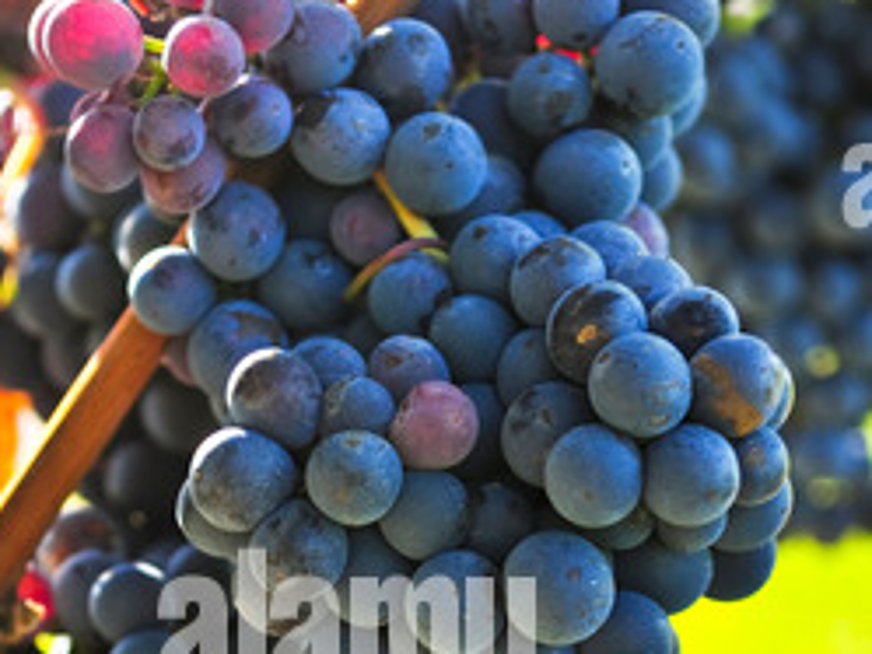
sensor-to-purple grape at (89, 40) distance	40.7 centimetres
